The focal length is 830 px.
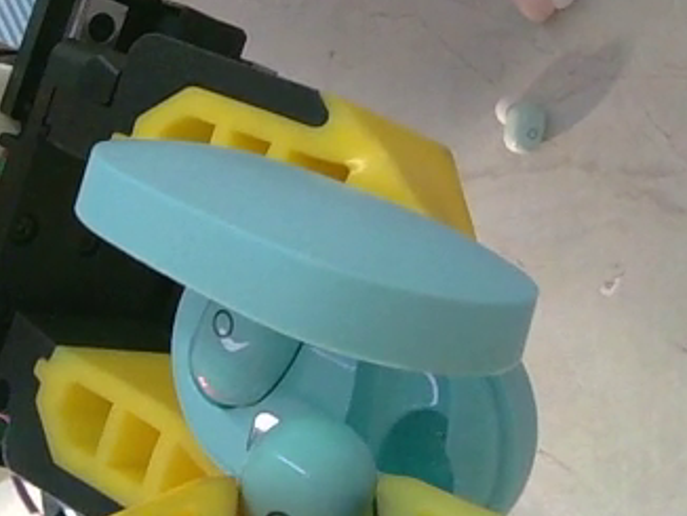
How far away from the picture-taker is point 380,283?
0.268ft

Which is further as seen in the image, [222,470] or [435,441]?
[222,470]

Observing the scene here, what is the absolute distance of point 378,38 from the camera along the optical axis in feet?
1.358

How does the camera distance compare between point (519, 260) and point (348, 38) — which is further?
point (348, 38)

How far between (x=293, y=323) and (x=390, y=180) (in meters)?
0.047

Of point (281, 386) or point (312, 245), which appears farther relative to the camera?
point (281, 386)

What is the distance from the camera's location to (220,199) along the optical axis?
93mm

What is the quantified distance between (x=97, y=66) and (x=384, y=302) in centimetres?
8.7

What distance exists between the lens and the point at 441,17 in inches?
15.31

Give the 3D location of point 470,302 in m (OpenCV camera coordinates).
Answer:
(0.013, 0.004, 0.086)

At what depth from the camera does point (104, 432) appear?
141 millimetres

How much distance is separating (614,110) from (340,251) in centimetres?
27.1

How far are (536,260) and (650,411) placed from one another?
73mm

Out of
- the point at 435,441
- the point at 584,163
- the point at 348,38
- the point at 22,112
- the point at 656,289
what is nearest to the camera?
the point at 435,441

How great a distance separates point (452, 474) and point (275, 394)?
0.091ft

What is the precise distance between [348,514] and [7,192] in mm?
102

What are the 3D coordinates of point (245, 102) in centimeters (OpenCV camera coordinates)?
(-1.6, -2.5, 13.3)

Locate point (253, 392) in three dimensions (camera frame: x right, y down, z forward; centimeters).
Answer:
(-1.3, 1.9, 12.1)

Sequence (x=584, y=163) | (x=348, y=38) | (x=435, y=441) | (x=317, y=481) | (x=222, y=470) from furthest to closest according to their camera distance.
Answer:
(x=348, y=38) → (x=584, y=163) → (x=222, y=470) → (x=435, y=441) → (x=317, y=481)

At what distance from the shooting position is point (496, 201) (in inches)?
14.16

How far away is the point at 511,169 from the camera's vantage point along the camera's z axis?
0.357m

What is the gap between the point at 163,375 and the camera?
148 millimetres

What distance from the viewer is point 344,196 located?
0.350ft
